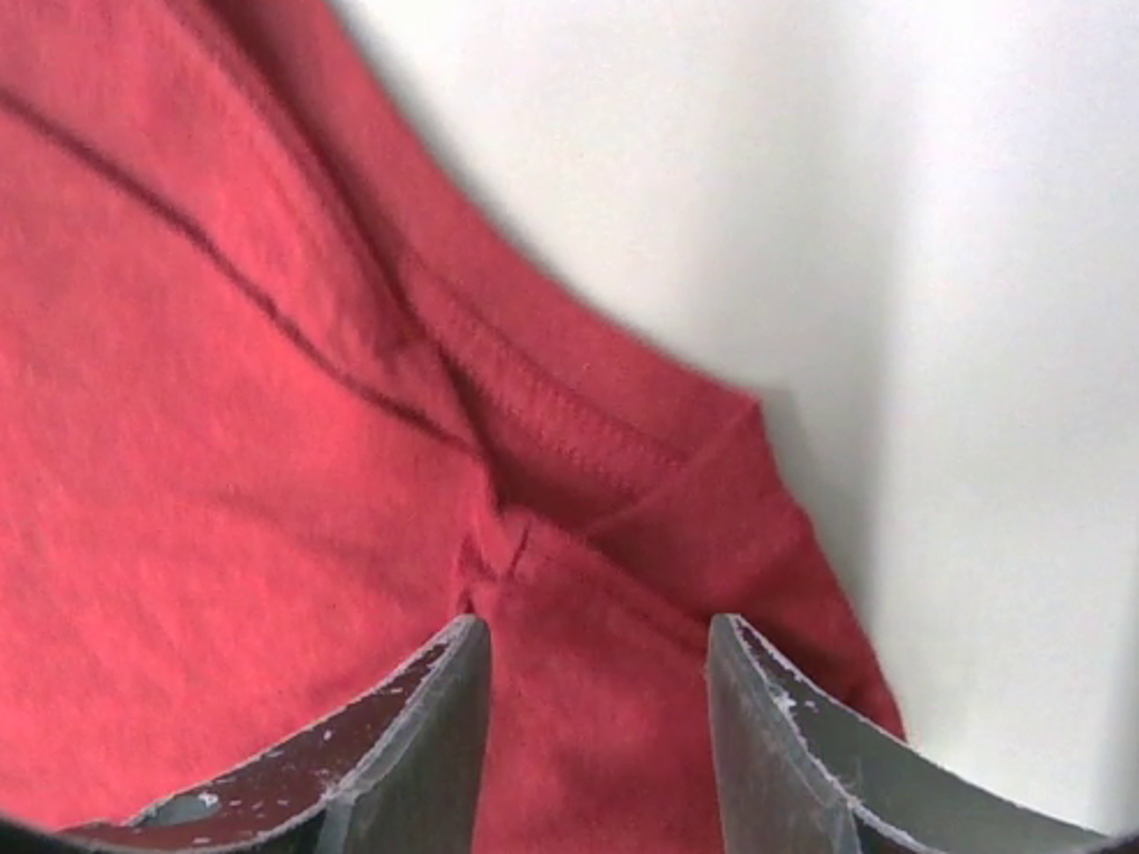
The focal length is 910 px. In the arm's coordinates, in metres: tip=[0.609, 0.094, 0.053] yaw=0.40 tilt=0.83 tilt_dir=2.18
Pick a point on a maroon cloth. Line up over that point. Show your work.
Maroon cloth: pixel (237, 410)
Where the gripper would land: (614, 619)
Gap right in the picture ≈ -0.077 m
Gap up in the picture ≈ 0.037 m
Picture right, in the arm's axes = (cos(yaw), sin(yaw)) = (cos(0.40), sin(0.40)) = (0.921, 0.389)
Picture up, in the arm's axes = (-sin(yaw), cos(yaw)) = (-0.389, 0.921)
Move = gap right × picture right + gap up × picture up = -0.077 × (0.921, 0.389) + 0.037 × (-0.389, 0.921) = (-0.085, 0.004) m
New position = tip + move = (0.609, 0.094) + (-0.085, 0.004) = (0.524, 0.098) m
Length of the move = √((-0.085)² + 0.004²) = 0.085 m
Lined up to begin with (within 0.02 m)? 0.085 ≥ 0.02, so no
